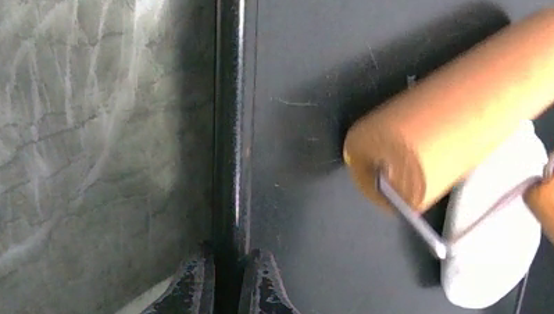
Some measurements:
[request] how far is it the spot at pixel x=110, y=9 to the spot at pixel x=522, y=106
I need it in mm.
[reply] 125 millimetres.
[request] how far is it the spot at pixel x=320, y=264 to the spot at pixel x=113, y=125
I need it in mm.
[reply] 90 millimetres.
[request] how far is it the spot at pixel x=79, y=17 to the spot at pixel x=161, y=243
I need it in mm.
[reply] 58 millimetres.
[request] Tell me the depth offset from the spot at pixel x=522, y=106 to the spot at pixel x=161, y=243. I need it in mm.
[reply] -37 millimetres.
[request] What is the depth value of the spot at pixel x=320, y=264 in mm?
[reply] 192 millimetres.
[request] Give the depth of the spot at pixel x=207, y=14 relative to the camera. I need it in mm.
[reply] 138 millimetres.
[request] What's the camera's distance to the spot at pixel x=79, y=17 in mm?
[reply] 117 millimetres.
